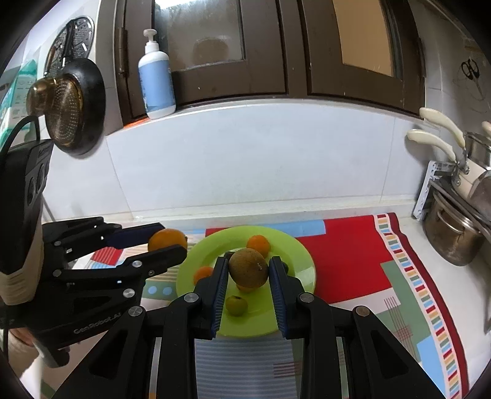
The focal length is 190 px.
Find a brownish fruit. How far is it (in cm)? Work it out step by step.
Position in the image: (248, 266)
Edges: (248, 248), (248, 288)
Size in the image = 288 − 248 = 40 px
True size ≈ 2.5 cm
Distance = focal length × true size / size in the image = 190 × 2.5 / 40 = 11.9 cm
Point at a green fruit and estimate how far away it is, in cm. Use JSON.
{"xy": [236, 305], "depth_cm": 22.5}
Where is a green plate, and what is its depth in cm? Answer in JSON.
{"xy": [258, 322], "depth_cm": 21.5}
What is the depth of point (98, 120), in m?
0.245
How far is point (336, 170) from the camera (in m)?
0.330
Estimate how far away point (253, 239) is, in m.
0.314
